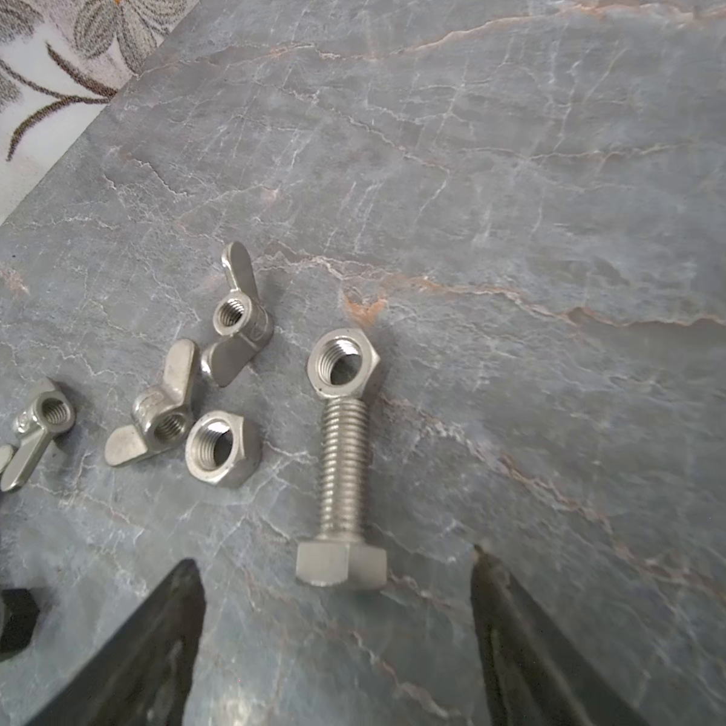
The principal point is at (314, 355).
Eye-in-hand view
Find the displacement vector from the gripper fingertips to the silver hex nut, in inches, with components along the camera axes, x right, y up, z backward.
=> (0.2, 1.8, -2.0)
xyz of the silver screw relative to the camera, in inches, axes x right, y up, z backward.
=> (0.1, -1.3, -4.8)
